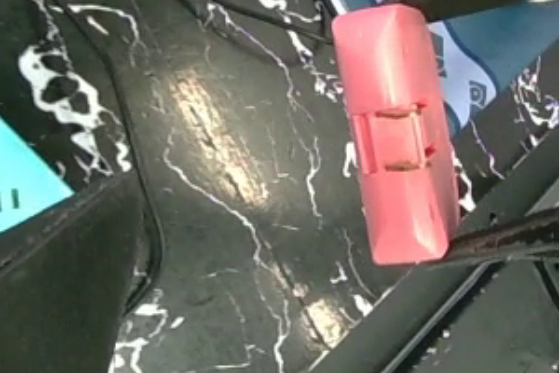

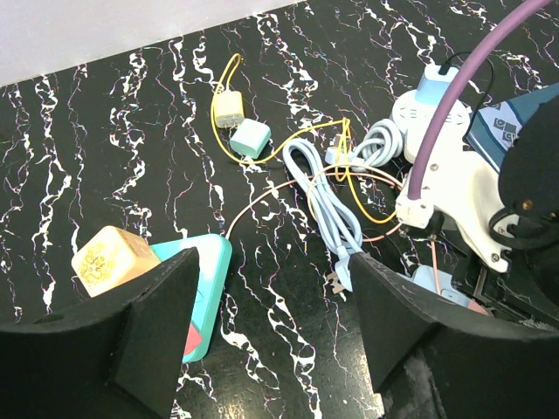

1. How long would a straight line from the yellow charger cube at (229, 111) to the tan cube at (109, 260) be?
26.1 cm.
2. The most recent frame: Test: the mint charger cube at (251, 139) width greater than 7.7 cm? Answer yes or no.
No.
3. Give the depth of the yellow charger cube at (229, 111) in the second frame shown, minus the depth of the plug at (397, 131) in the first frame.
30.9 cm.
